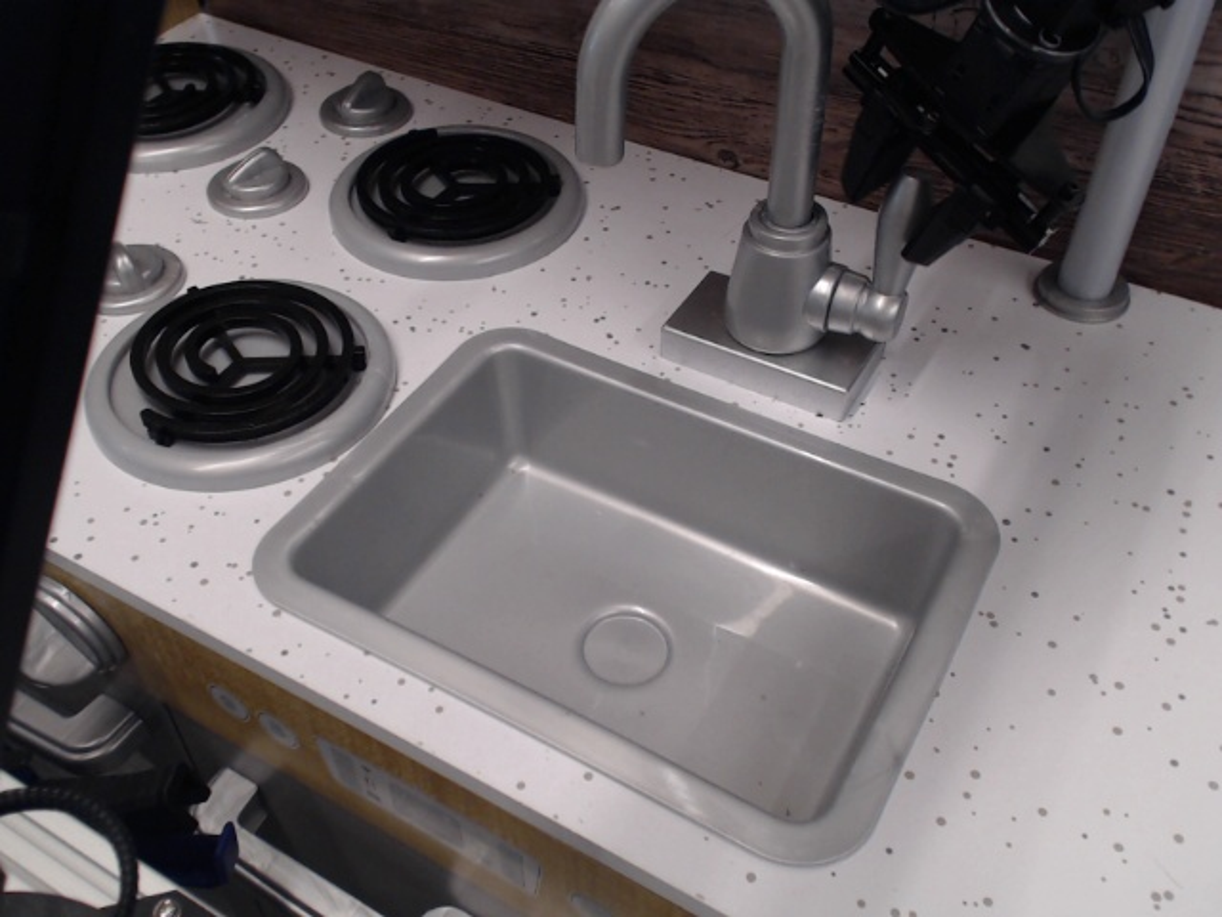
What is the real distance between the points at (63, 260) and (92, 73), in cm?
2.5
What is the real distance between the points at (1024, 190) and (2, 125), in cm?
37.5
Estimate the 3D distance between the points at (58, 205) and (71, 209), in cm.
0.2
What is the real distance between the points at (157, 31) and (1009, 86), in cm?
32.1
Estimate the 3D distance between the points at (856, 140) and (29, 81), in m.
0.37
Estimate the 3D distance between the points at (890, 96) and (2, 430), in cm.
36.0
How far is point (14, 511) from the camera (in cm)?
16.5
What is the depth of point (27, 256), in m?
0.15
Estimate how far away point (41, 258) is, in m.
0.15
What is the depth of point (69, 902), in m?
0.27
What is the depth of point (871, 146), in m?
0.45
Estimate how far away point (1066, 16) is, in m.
0.36
